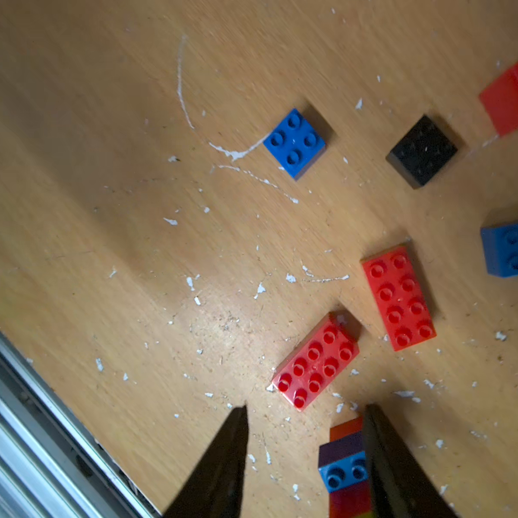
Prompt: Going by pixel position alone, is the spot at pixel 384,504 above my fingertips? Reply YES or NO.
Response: NO

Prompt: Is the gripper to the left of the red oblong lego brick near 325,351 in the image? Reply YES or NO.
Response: YES

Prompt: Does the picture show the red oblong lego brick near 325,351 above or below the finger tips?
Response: above

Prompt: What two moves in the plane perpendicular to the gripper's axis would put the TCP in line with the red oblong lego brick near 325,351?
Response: right: 0.7in, down: 2.5in

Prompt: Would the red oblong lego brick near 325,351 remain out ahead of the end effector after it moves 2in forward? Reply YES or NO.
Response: YES

